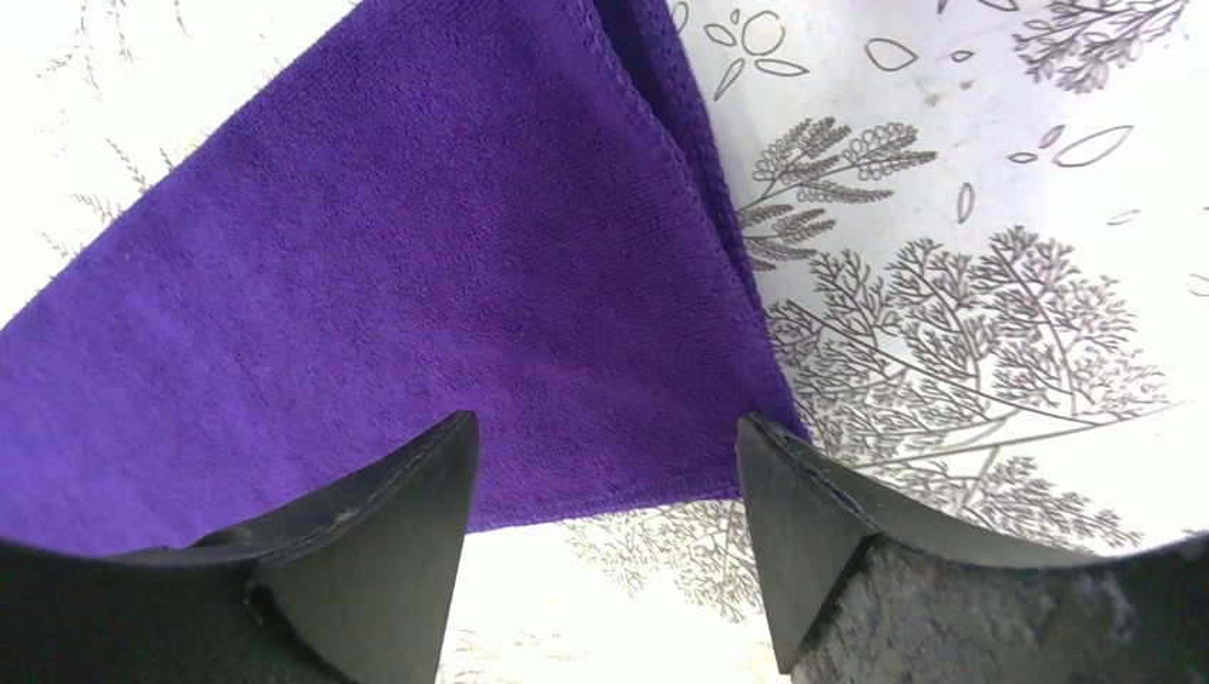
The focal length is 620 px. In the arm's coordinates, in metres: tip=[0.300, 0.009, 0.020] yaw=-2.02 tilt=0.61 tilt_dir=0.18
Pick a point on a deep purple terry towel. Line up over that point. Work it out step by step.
Deep purple terry towel: pixel (434, 242)
Spot straight below the gripper: (629, 394)
Gap right in the picture ≈ -0.057 m
Gap up in the picture ≈ 0.035 m
Picture right, in the arm's axes = (cos(yaw), sin(yaw)) = (cos(-2.02), sin(-2.02)) = (-0.434, -0.901)
Picture up, in the arm's axes = (-sin(yaw), cos(yaw)) = (0.901, -0.434)
Move = gap right × picture right + gap up × picture up = -0.057 × (-0.434, -0.901) + 0.035 × (0.901, -0.434) = (0.056, 0.036) m
New position = tip + move = (0.300, 0.009) + (0.056, 0.036) = (0.356, 0.045) m
Distance to move = √(0.056² + 0.036²) = 0.067 m
Lined up before moving (within 0.02 m)? 0.067 ≥ 0.02, so no
